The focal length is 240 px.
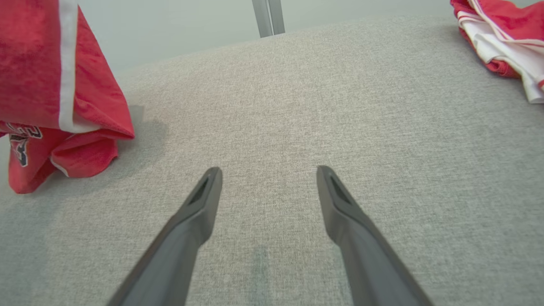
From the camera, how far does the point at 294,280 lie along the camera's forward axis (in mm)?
130

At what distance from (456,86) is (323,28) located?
22.9 cm

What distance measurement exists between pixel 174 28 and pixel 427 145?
74.3 centimetres

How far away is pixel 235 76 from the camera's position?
288mm

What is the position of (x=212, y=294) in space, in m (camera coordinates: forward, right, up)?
(0.133, -0.034, -0.082)

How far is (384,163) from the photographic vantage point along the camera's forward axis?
0.166 meters

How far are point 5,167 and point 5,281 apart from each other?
178 mm

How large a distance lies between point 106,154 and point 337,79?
0.777ft

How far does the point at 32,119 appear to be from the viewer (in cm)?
15.7

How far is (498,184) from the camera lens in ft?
0.469

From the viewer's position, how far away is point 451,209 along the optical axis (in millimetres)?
139

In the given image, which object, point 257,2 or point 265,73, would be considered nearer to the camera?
point 265,73

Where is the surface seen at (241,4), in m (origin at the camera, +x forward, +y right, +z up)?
(0.636, -0.083, 0.407)

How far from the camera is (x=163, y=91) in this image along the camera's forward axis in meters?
0.299

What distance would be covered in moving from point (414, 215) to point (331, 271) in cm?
5.9

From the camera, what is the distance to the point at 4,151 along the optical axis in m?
0.290

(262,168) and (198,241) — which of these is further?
(262,168)

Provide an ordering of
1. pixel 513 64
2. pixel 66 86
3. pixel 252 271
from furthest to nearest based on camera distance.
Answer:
pixel 513 64, pixel 66 86, pixel 252 271

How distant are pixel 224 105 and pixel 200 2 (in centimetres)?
55.2

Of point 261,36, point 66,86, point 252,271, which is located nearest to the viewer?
point 252,271

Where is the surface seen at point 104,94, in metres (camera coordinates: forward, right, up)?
(0.197, -0.147, 0.052)

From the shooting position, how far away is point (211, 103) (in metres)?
0.255

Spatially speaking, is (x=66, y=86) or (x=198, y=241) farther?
(x=66, y=86)
